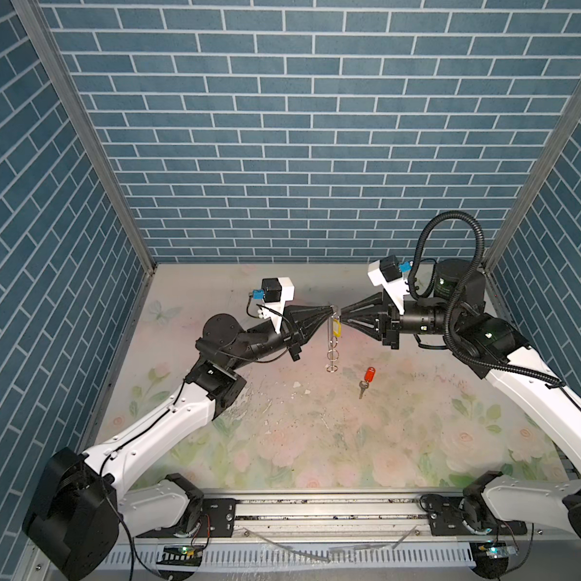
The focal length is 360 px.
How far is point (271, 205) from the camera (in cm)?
109.1
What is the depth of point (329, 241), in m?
1.193
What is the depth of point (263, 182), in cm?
102.8
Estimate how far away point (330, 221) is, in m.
1.134
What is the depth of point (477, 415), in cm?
90.4
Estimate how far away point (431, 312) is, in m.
0.577
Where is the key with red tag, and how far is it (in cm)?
(370, 374), 96.6 cm
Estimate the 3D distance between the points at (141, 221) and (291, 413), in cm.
75.7
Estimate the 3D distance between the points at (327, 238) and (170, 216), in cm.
50.5
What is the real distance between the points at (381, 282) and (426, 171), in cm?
59.3
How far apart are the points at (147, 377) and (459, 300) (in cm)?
81.7
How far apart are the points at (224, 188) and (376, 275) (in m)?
0.659
